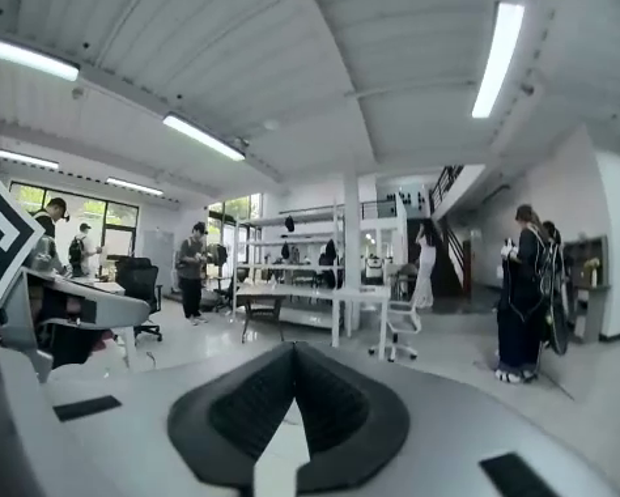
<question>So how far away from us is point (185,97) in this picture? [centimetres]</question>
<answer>It's 164.1 cm away.</answer>
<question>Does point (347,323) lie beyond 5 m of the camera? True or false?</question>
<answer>false</answer>
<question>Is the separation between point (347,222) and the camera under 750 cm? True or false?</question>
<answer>true</answer>
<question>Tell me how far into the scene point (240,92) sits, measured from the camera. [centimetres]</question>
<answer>Its depth is about 172.7 cm.</answer>
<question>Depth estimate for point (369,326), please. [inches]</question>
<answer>It's 117.8 in away.</answer>
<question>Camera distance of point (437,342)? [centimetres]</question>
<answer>I'd estimate 221.8 cm.</answer>
